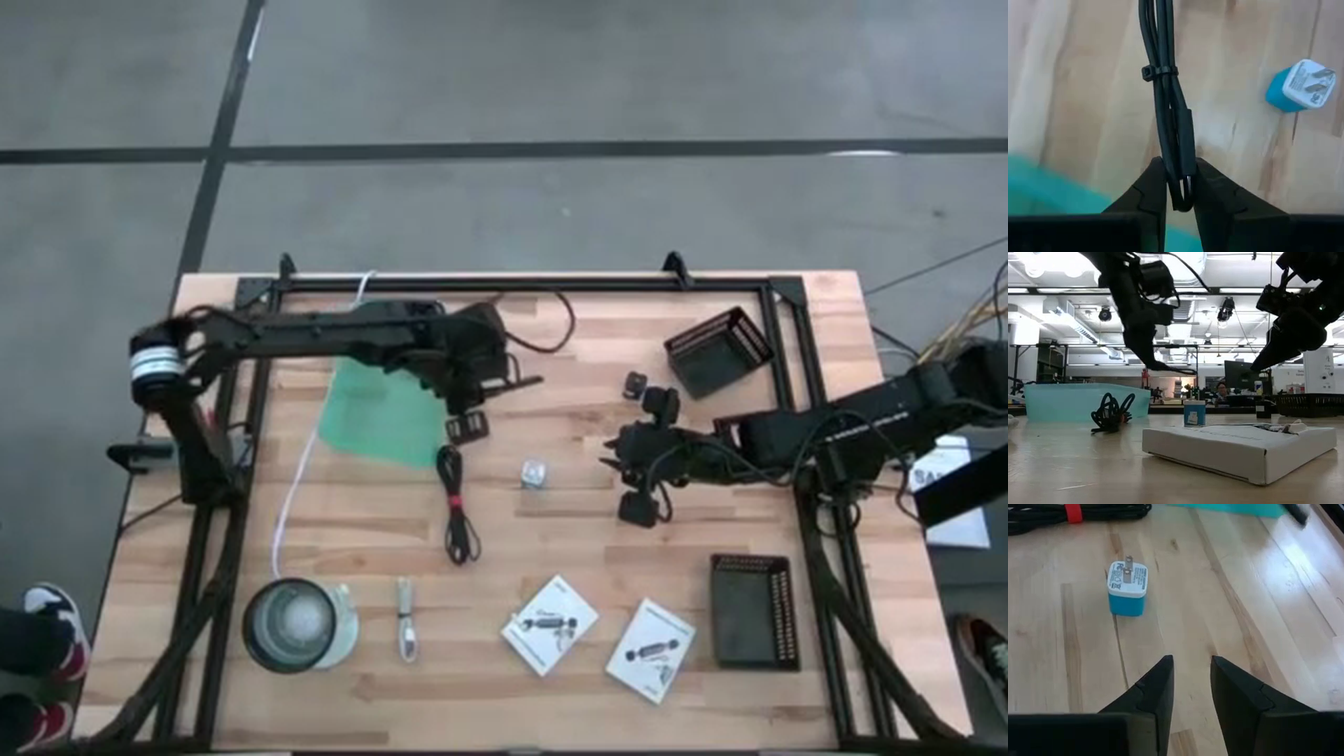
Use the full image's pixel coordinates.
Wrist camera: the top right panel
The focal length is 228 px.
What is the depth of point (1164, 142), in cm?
8.8
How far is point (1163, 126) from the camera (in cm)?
8.8
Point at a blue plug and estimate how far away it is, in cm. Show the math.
Location: (1300, 85)
Edge pixels: (1276, 75), (1327, 100)
Size in pixels = sqrt((1327 - 1276)^2 + (100 - 75)^2) = 57 px
Physical size: about 3.9 cm
Depth = focal length * physical size / size in pixels = 228 * 3.9 / 57 = 15.6 cm
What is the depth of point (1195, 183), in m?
0.088
